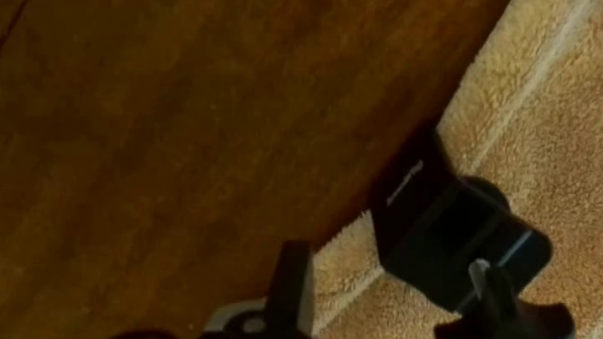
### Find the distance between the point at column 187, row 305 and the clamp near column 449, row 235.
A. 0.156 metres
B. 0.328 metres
A.

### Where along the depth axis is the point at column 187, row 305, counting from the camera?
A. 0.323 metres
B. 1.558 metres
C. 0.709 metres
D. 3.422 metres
A.

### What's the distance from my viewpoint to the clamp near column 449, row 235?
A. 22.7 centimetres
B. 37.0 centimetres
A.

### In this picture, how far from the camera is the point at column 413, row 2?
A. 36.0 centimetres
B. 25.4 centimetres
B.

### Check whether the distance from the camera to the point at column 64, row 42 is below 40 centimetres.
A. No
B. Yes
B.

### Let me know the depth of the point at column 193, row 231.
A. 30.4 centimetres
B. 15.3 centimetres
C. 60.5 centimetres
A.

